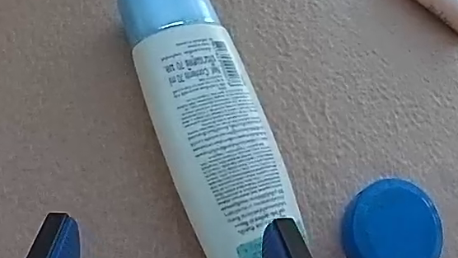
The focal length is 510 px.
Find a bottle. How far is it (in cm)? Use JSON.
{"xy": [216, 139], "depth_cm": 19.1}
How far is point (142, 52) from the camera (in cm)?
21.1
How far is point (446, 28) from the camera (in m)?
0.287
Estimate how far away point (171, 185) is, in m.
0.207
